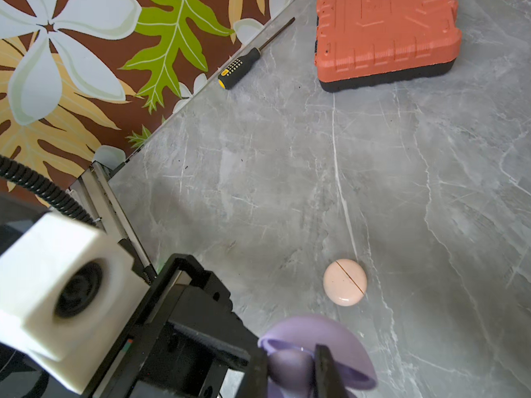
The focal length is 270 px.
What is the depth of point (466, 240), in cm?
30.5
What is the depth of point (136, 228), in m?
0.457
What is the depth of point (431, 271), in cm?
30.4
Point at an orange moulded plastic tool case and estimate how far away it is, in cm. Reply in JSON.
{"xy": [389, 36], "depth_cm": 37.1}
